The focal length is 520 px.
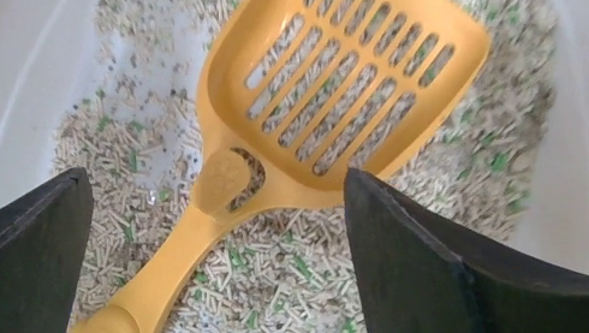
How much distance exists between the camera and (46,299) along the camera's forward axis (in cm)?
10.7

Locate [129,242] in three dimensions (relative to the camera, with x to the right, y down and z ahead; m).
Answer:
(-0.084, 0.038, 0.255)

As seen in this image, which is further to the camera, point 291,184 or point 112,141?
point 112,141

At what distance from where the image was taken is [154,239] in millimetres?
253

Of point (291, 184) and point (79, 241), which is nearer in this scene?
point (79, 241)

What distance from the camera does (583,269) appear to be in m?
0.228

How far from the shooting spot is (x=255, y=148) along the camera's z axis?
0.232 m

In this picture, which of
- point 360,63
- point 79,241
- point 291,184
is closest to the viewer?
point 79,241

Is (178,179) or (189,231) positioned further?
(178,179)

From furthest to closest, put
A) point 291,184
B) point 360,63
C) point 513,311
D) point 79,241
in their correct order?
1. point 360,63
2. point 291,184
3. point 79,241
4. point 513,311

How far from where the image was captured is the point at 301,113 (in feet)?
0.844

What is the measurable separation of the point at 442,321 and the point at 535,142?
18.6 centimetres

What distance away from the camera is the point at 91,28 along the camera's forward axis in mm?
262

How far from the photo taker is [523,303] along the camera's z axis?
6.8 cm

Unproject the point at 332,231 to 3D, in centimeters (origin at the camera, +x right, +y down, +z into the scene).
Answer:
(1.7, 3.0, 25.2)

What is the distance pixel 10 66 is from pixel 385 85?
0.583ft

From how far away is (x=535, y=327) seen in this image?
6.5 centimetres

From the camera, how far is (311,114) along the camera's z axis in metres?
0.257

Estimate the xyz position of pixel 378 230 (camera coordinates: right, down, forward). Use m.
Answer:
(0.018, 0.014, 0.124)

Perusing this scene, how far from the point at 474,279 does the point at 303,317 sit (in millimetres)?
178

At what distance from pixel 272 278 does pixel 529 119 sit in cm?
13.9

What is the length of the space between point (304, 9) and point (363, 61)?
3.9 centimetres
